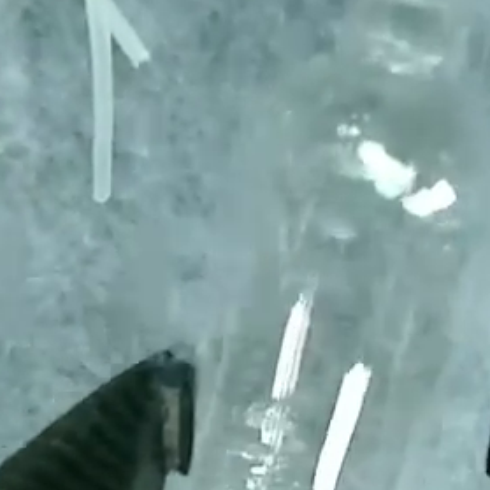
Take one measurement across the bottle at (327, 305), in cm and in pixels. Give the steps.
Actual size ~ 4.0 cm
Opposite edges: (248, 284), (446, 337)
Apparent size = sqrt((446 - 248)**2 + (337 - 284)**2) = 205 px
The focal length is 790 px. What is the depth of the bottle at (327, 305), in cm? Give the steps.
Depth = focal length * actual size / apparent size = 790 * 4.0 / 205 = 15.4 cm
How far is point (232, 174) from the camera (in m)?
0.14
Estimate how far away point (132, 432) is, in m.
0.10
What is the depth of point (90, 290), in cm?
14.9
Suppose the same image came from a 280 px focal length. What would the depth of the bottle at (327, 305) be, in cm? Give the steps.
Depth = focal length * actual size / apparent size = 280 * 4.0 / 205 = 5.5 cm
